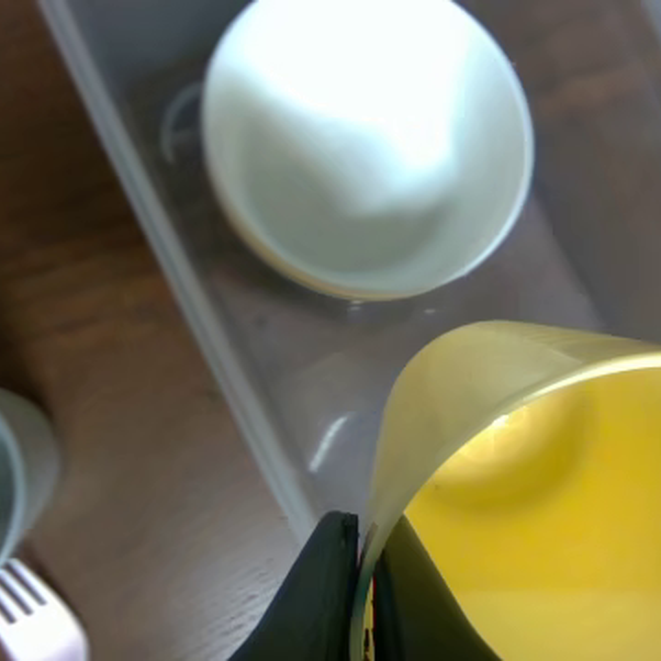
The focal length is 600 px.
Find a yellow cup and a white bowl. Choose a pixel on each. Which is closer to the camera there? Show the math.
Yellow cup: at (650, 498), depth ≈ 13.5 cm
White bowl: at (369, 140), depth ≈ 25.9 cm
Depths: 13.5 < 25.9
Answer: yellow cup
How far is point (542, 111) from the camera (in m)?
0.300
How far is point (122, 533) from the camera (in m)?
0.243
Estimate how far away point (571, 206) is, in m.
0.299
